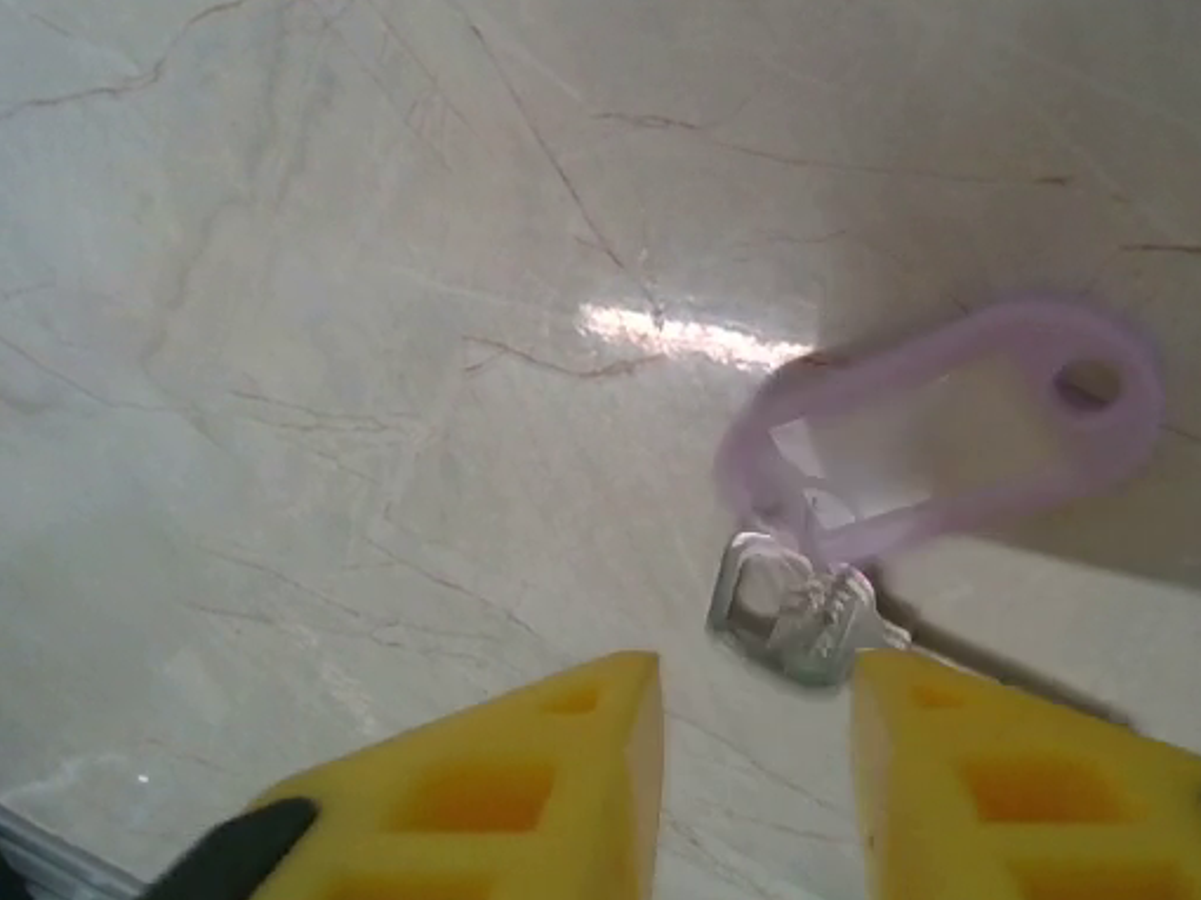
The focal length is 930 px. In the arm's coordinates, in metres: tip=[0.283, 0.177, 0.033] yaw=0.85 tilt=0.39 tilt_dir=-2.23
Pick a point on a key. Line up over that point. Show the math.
Key: at (799, 611)
Spot straight below the gripper: (827, 552)
Offset right in the picture ≈ -0.004 m
Offset up in the picture ≈ -0.012 m
Picture right, in the arm's axes = (cos(yaw), sin(yaw)) = (cos(0.85), sin(0.85)) = (0.660, 0.751)
Picture up, in the arm's axes = (-sin(yaw), cos(yaw)) = (-0.751, 0.660)
Move = offset right · picture right + offset up · picture up = -0.004 · (0.660, 0.751) + (-0.012) · (-0.751, 0.660) = (0.006, -0.011) m
Goal = tip + move = (0.283, 0.177) + (0.006, -0.011) = (0.289, 0.166) m
Distance to move = √(0.006² + (-0.011)²) = 0.013 m
Lined up before the move (within 0.02 m)? 0.013 < 0.02, so yes
